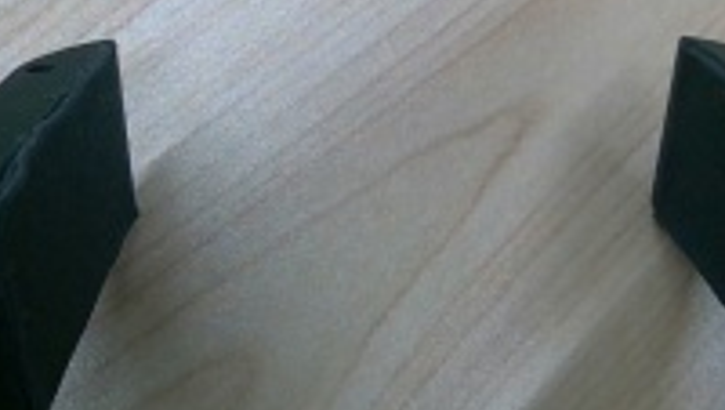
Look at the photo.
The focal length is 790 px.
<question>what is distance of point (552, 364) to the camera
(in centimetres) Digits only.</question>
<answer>10.1</answer>
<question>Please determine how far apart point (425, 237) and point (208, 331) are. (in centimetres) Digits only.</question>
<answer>3.0</answer>
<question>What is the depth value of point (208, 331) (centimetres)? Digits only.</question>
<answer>10.1</answer>
